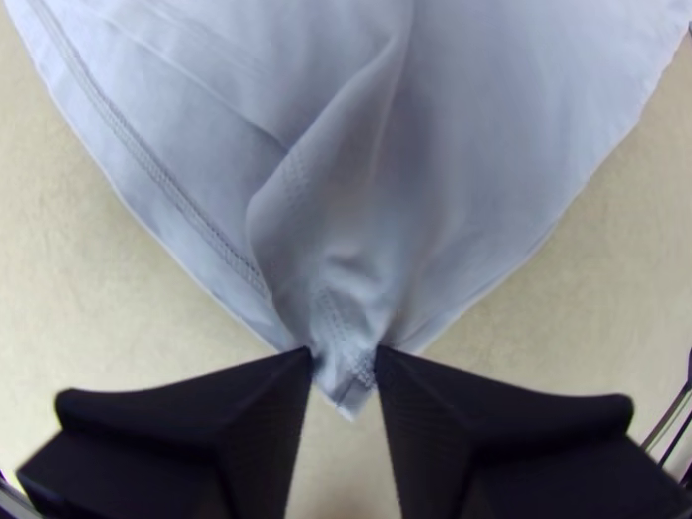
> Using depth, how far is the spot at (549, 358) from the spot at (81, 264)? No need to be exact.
The distance is about 20 centimetres.
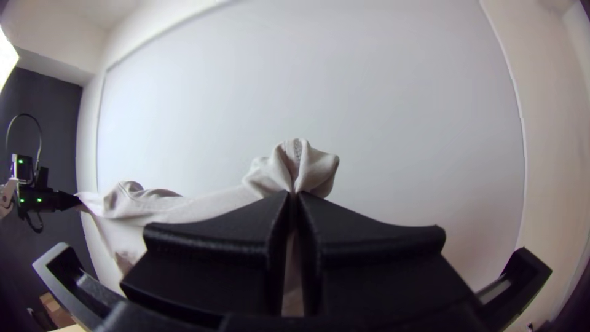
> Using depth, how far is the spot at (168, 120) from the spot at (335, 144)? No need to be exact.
The distance is about 56 centimetres.
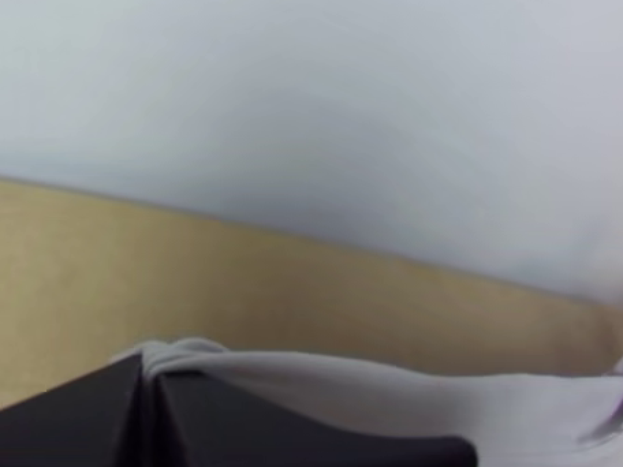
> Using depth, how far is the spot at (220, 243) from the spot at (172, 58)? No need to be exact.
The distance is about 12 centimetres.
